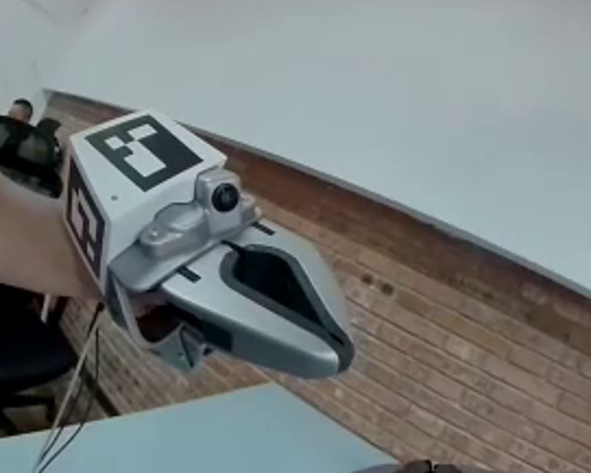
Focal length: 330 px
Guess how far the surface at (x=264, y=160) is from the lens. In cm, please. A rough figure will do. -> That's 132 cm.
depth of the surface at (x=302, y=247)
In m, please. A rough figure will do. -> About 0.23 m.
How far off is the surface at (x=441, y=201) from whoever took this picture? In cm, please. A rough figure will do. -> Estimated at 77 cm.
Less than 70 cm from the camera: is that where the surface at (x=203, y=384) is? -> nope
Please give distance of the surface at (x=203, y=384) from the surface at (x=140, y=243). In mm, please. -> Roughly 1209 mm in a straight line.
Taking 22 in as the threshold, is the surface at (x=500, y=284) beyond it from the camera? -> yep
